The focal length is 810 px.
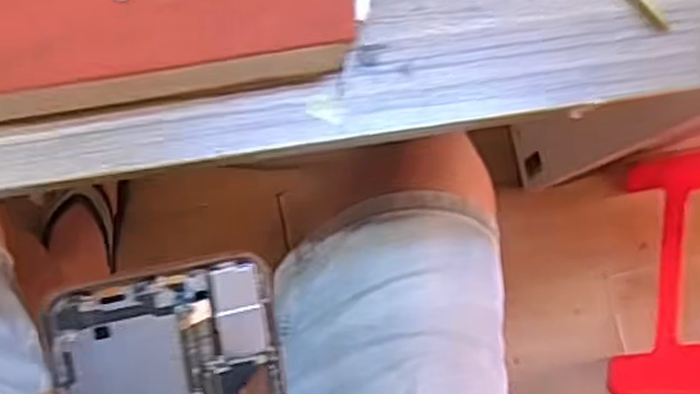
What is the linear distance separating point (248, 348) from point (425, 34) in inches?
6.70

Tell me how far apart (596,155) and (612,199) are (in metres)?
0.169

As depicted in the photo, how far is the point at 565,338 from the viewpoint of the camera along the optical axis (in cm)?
111.8

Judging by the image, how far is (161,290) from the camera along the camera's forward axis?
24.1cm

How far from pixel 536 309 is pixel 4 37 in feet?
3.074

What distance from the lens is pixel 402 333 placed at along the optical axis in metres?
0.512

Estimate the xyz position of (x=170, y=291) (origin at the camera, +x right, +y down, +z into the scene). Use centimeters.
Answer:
(-5.5, 2.9, 24.2)

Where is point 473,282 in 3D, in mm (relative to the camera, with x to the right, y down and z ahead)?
(77, 56, 542)

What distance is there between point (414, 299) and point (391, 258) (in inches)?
1.33

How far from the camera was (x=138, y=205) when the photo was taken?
110.5 cm

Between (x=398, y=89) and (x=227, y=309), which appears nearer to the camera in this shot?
(x=227, y=309)

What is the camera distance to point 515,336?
111.5cm

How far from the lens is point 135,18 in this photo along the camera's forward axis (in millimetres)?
296

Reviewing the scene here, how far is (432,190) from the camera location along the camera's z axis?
1.837 ft

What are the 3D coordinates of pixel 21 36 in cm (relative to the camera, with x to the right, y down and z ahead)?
(-12.2, -5.9, 28.7)

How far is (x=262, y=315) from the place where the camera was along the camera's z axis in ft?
0.821

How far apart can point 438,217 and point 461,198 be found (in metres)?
0.031

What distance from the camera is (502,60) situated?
364 mm
